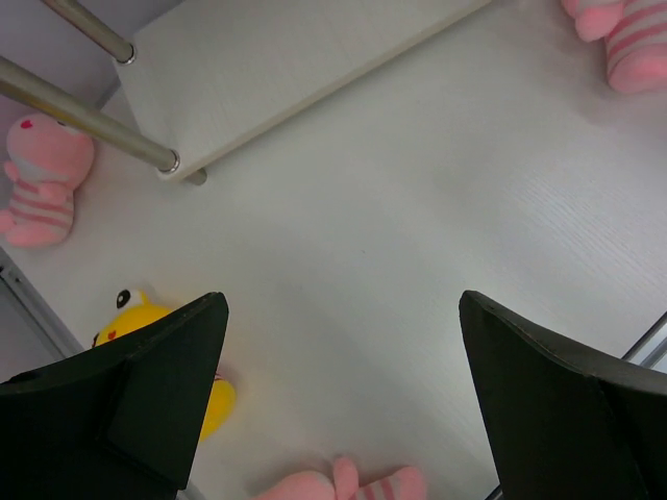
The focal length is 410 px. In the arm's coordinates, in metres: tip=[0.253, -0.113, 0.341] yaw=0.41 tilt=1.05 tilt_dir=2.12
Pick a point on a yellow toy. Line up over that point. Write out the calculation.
Yellow toy: at (140, 313)
Spot straight below the gripper: (410, 311)
Gap right in the picture ≈ -0.297 m
Gap up in the picture ≈ -0.003 m
Picture right, in the arm's axes = (cos(yaw), sin(yaw)) = (cos(0.41), sin(0.41)) = (0.917, 0.399)
Picture up, in the arm's axes = (-sin(yaw), cos(yaw)) = (-0.399, 0.917)
Move = gap right × picture right + gap up × picture up = -0.297 × (0.917, 0.399) + (-0.003) × (-0.399, 0.917) = (-0.271, -0.121) m
New position = tip + move = (0.253, -0.113) + (-0.271, -0.121) = (-0.018, -0.234) m
Distance to move = √((-0.271)² + (-0.121)²) = 0.297 m
Lined up to begin with (within 0.02 m)? 0.297 ≥ 0.02, so no
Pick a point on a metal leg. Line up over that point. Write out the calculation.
Metal leg: at (24, 88)
Spot straight below the gripper: (410, 311)
Gap right in the picture ≈ -0.254 m
Gap up in the picture ≈ 0.160 m
Picture right, in the arm's axes = (cos(yaw), sin(yaw)) = (cos(0.41), sin(0.41)) = (0.917, 0.399)
Picture up, in the arm's axes = (-sin(yaw), cos(yaw)) = (-0.399, 0.917)
Move = gap right × picture right + gap up × picture up = -0.254 × (0.917, 0.399) + 0.160 × (-0.399, 0.917) = (-0.297, 0.045) m
New position = tip + move = (0.253, -0.113) + (-0.297, 0.045) = (-0.044, -0.068) m
Distance to move = √((-0.297)² + 0.045²) = 0.300 m
Lined up to begin with (within 0.02 m)? 0.300 ≥ 0.02, so no
